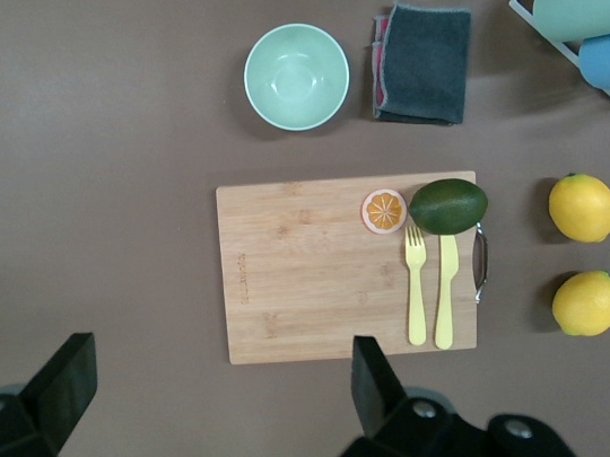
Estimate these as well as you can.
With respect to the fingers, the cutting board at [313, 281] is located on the right.
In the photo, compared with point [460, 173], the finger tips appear lower.
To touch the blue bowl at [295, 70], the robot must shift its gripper 6.2 cm right, 16.0 cm up and 39.4 cm forward.
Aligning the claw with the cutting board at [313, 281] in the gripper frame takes 8.8 cm right and 10.8 cm down.
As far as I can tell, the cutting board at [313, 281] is 56.7 cm from the camera.
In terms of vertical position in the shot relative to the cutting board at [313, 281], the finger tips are further down.
